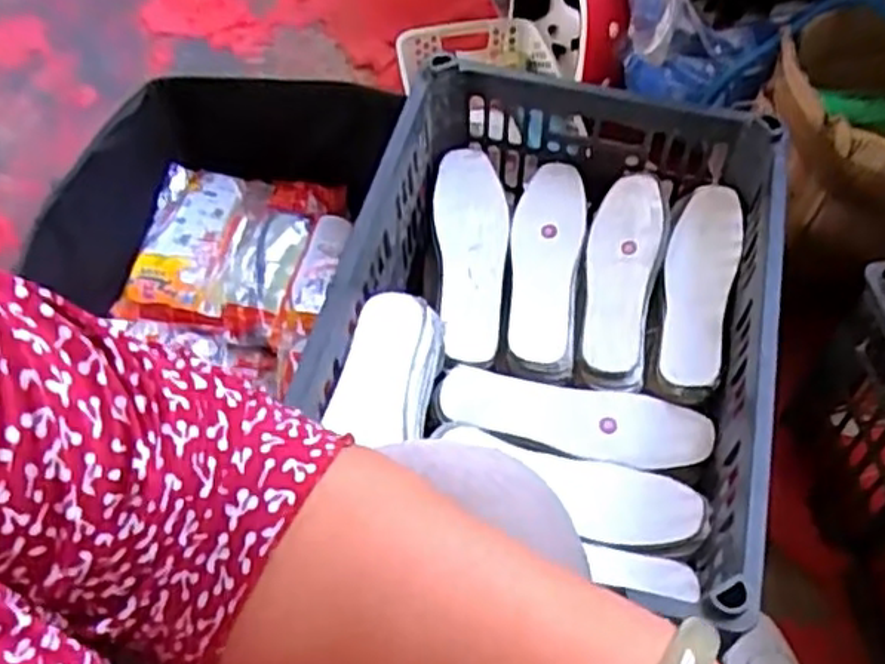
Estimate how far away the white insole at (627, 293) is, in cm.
80.2
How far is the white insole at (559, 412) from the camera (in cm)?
75.3
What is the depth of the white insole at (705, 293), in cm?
80.6
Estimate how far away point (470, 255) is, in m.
0.819
